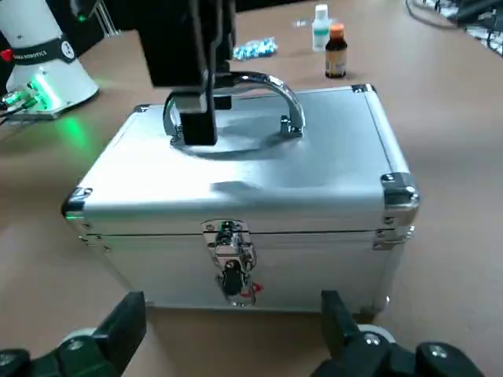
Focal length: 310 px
If the gripper's fingertips are the origin and the axes are the camera's (x right, y down, z forward), what are the curved metal handle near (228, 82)'s coordinates in mm? (-9, -132, 62)
Give the vector from the gripper fingertips to the kit in mm, in the camera frame with x right, y down, z forward. (15, -35, 42)
Could you estimate how far the latch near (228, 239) is from the gripper's fingertips in each direction? Please give signed x, y, z in mm, where the axes are x right, y down, z forward. (-8, -21, 53)
